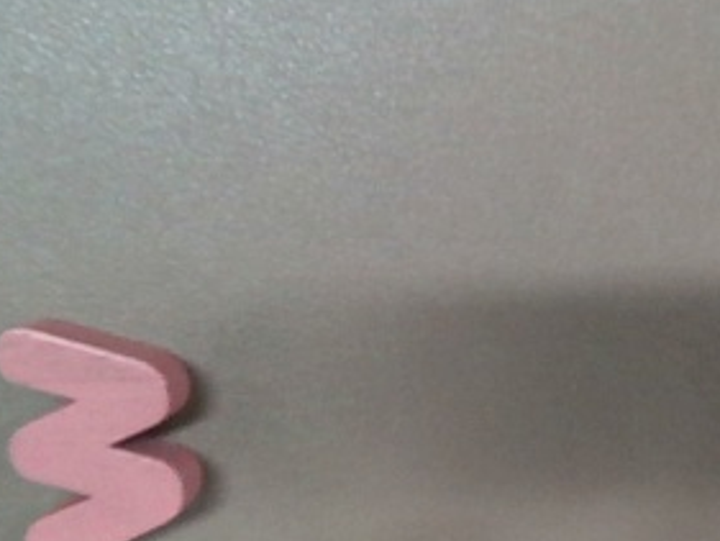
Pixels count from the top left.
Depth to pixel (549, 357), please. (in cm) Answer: 14 centimetres
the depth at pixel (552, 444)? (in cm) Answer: 14 centimetres
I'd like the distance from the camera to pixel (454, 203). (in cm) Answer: 14 centimetres
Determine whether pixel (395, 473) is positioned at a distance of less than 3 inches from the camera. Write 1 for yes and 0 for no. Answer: 0
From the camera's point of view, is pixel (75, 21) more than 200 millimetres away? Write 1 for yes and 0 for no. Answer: 0
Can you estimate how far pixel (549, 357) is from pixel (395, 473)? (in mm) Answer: 28 millimetres
